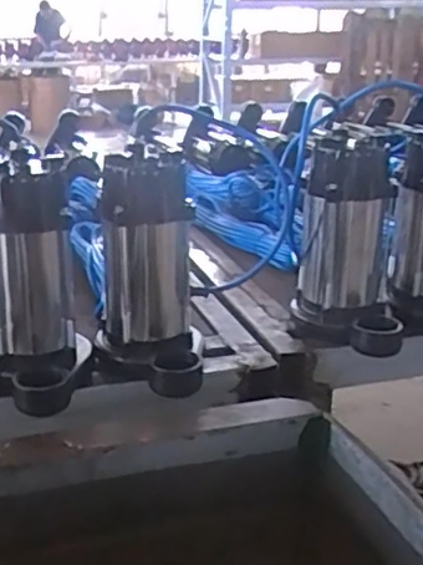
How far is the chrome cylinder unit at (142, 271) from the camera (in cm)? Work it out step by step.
Opposite edges: (159, 152), (159, 395)
Actual span ~ 25.7 cm
Apparent span = 395 - 152 = 243 px
Focal length ~ 710 px
Depth = focal length * actual span / apparent span = 710 * 25.7 / 243 = 75.1 cm
